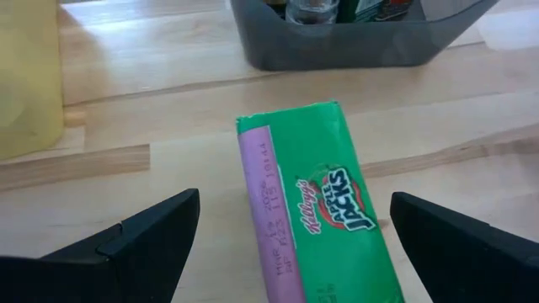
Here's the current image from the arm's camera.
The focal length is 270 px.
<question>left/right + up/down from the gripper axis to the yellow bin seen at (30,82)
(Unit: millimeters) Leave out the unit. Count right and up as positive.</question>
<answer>-190, 37</answer>
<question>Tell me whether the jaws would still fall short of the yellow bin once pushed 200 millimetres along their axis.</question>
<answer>No</answer>
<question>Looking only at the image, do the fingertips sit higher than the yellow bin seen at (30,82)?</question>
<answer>No</answer>
